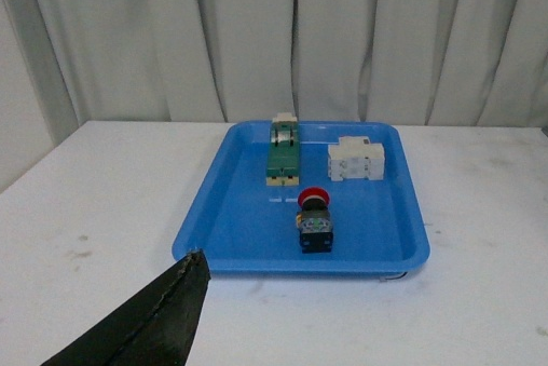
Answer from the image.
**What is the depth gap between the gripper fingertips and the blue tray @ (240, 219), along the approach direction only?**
Approximately 34.7 centimeters

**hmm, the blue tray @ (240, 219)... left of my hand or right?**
Left

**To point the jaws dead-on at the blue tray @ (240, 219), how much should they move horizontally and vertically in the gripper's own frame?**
Left: 12.6 centimeters; down: 25.1 centimeters

